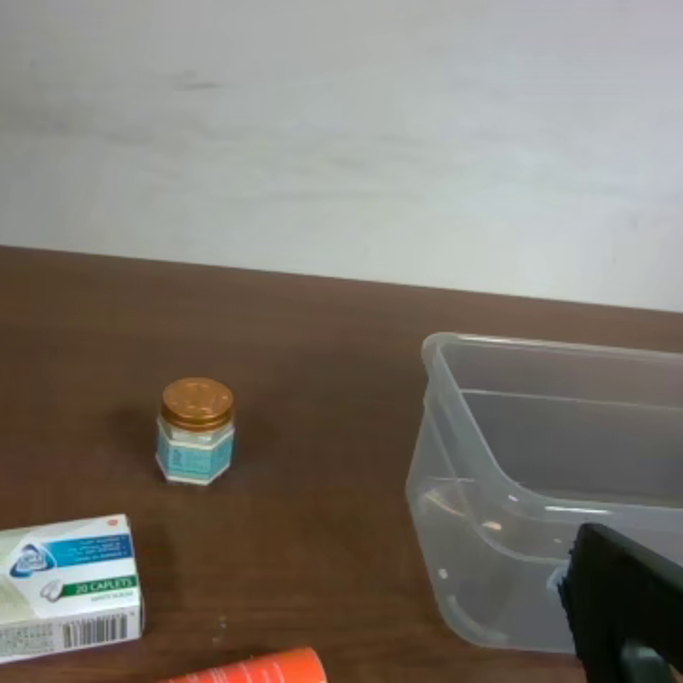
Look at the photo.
At full length, the jar at x=200, y=401 measures close to 5.9 cm.
For the jar at x=200, y=401, the width is 3.9 cm.
The straight-line distance between the box at x=55, y=570 and the jar at x=200, y=401 is 11.5 cm.
